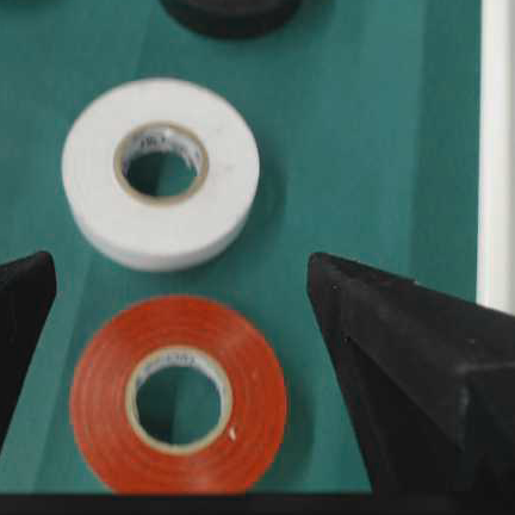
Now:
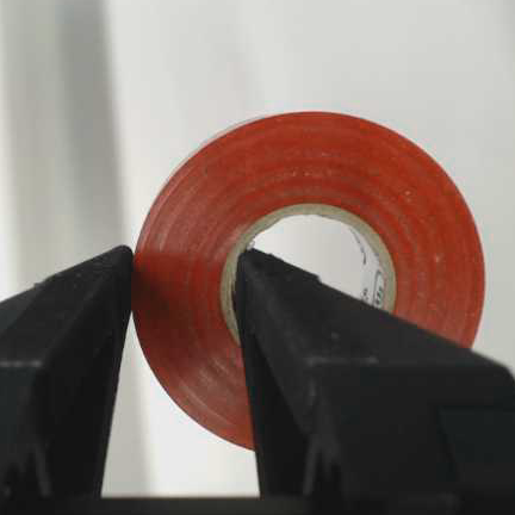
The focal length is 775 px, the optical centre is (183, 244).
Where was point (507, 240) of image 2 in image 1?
out of view
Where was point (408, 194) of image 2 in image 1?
out of view
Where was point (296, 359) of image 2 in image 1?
on the gripper
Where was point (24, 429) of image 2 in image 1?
on the gripper
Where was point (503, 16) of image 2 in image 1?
out of view
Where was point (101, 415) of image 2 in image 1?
on the gripper
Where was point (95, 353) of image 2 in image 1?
on the gripper
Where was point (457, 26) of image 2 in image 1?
out of view
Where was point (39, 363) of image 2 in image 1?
on the gripper
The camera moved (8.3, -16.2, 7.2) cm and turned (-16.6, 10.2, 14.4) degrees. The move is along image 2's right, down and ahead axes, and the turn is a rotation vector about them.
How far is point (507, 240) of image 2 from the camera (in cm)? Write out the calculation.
In image 1: out of view, so can't triangulate
Estimated depth ≈ 25.3 cm
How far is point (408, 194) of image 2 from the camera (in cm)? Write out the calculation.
In image 1: out of view, so can't triangulate
Estimated depth ≈ 15.0 cm
